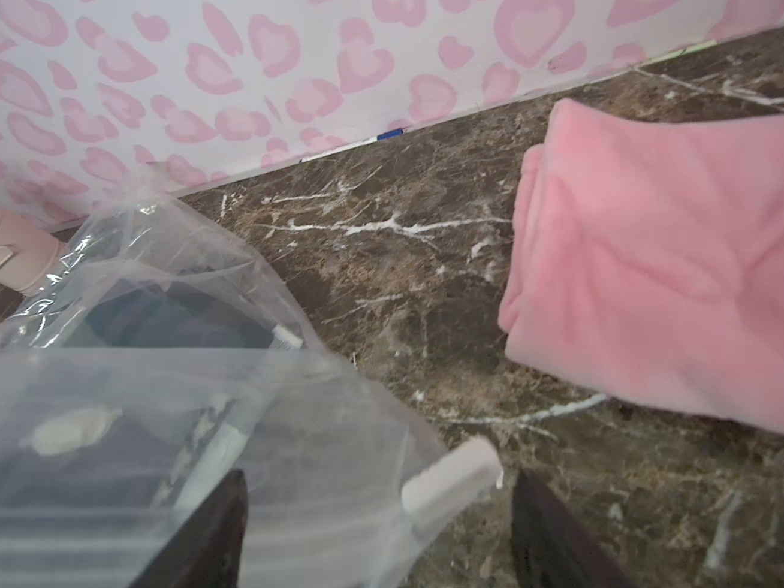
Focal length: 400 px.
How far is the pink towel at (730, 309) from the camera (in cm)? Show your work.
Actual size: about 18.8 cm
Edge pixels: (726, 417), (738, 120)
Size in the image = sqrt((738 - 726)^2 + (417 - 120)^2) = 297 px
Depth = focal length * actual size / size in the image = 400 * 18.8 / 297 = 25.3 cm
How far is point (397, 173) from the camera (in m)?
0.448
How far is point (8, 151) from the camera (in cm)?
60.0
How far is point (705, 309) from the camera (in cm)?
23.2
